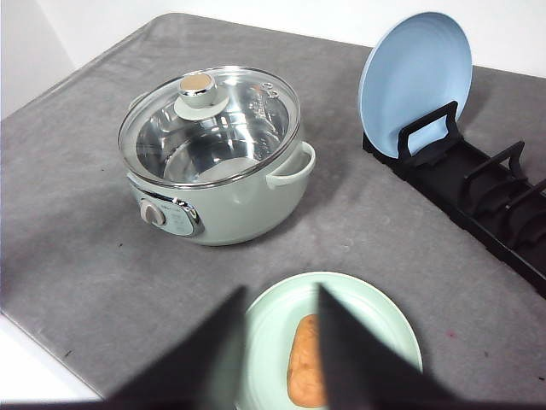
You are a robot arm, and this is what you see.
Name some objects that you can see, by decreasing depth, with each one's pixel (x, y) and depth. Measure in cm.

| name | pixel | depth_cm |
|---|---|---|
| electric cooking pot | [220, 155] | 61.8 |
| glass lid | [205, 128] | 59.2 |
| light blue plate | [423, 64] | 56.1 |
| black dish rack | [491, 198] | 52.0 |
| light green plate | [273, 319] | 45.4 |
| brown bread roll | [305, 386] | 37.1 |

